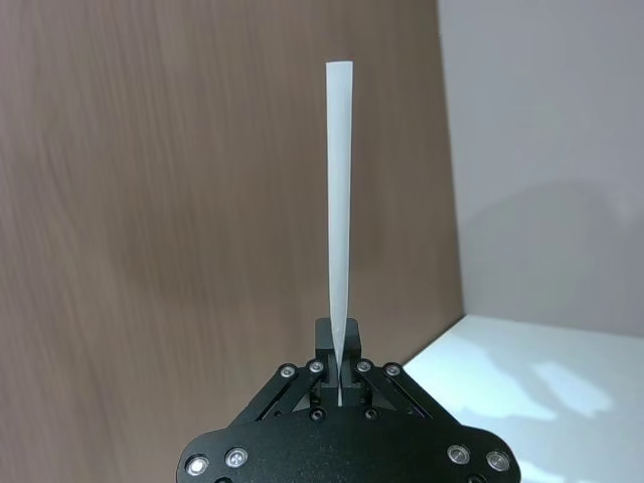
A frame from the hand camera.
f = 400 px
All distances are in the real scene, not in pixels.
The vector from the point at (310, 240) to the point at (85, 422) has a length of 32 cm.
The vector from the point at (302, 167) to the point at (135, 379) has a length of 31 cm.
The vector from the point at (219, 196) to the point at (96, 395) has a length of 22 cm.
